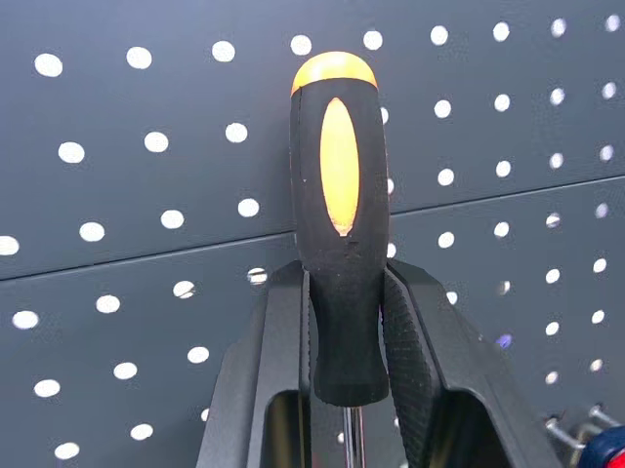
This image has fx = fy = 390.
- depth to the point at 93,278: 12.5 centimetres
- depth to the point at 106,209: 12.3 centimetres
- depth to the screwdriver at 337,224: 8.7 centimetres
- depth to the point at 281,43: 12.9 centimetres
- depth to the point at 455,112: 14.7 centimetres
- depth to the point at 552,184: 16.2 centimetres
